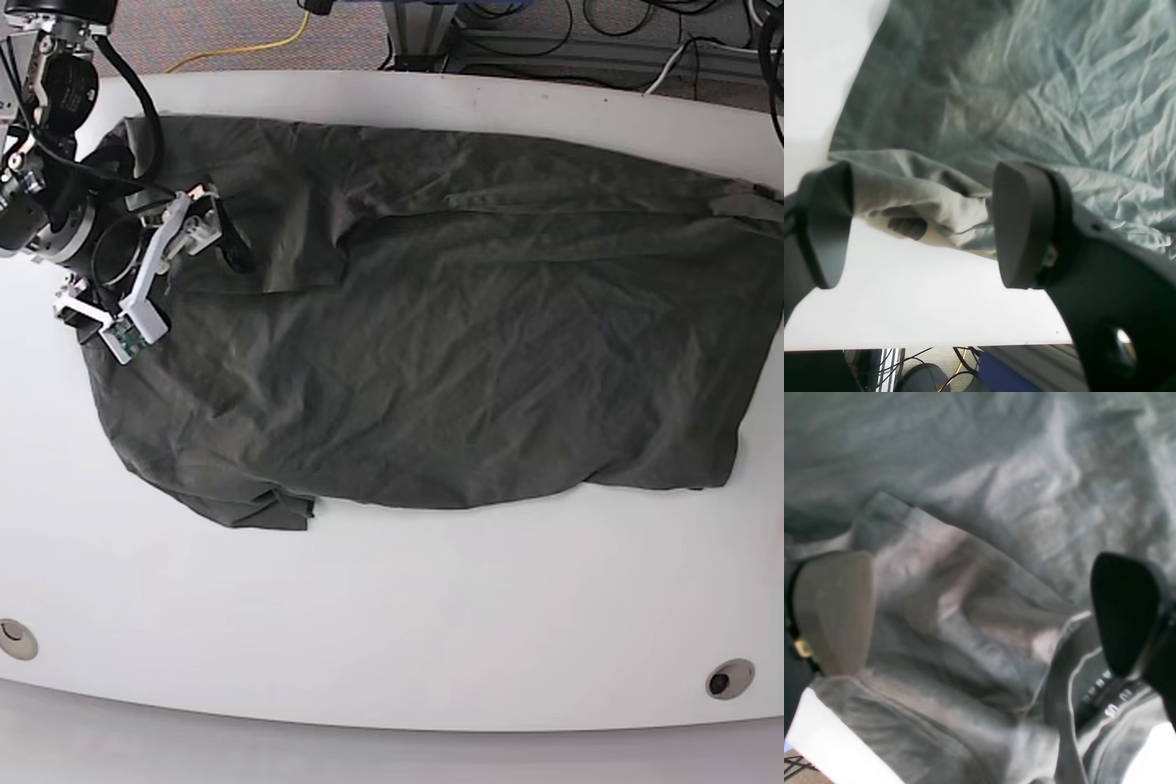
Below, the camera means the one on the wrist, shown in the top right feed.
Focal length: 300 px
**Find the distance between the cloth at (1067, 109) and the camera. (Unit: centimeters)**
28.8 centimeters.

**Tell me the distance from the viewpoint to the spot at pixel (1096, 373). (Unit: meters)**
0.077 meters.

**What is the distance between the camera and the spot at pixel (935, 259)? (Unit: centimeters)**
20.1 centimeters.

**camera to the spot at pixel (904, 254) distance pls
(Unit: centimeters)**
18.8 centimeters.

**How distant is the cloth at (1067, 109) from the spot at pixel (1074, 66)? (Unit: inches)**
1.7 inches.

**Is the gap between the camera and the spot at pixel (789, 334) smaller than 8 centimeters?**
Nope.

